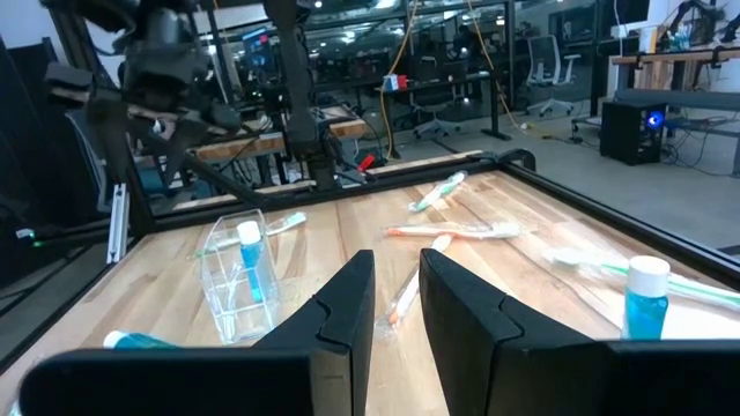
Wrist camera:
[request] Does dragging the bottle seen at (645,299) leftward take it away from the middle of the image?
A: no B: yes
[reply] A: no
[request] Sweeping left in the camera image, does the gripper travel away from or toward the white cap seen at (649,267)?
A: away from B: toward
[reply] A: away from
